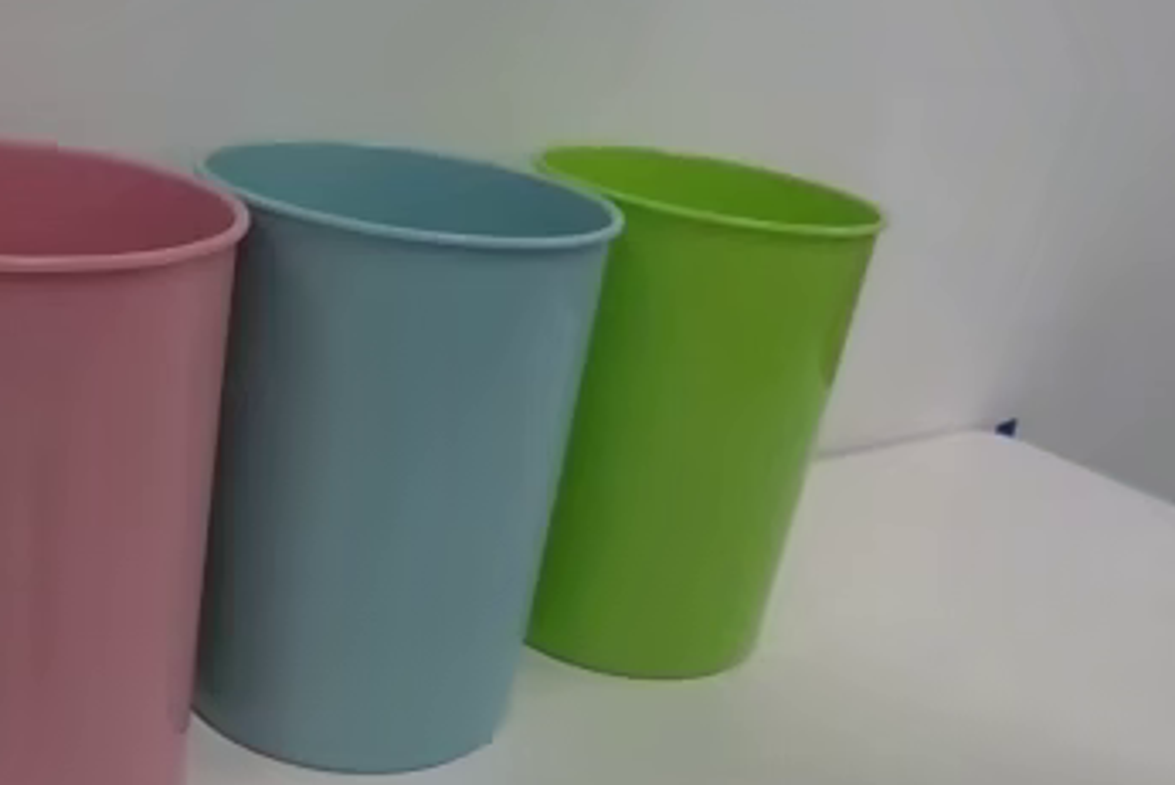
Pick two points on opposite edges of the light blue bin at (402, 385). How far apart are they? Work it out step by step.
Real size ≈ 26.5 cm
Edge pixels: (402, 771), (415, 156)
Size in the image = √((415 - 402)² + (771 - 156)²) = 615 px
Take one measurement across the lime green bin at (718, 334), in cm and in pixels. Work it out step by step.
Real size ≈ 26.5 cm
Edge pixels: (700, 676), (712, 159)
Size in the image = √((712 - 700)² + (676 - 159)²) = 517 px
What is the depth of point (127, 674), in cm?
44.3
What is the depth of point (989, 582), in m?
0.808
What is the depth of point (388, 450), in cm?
48.1
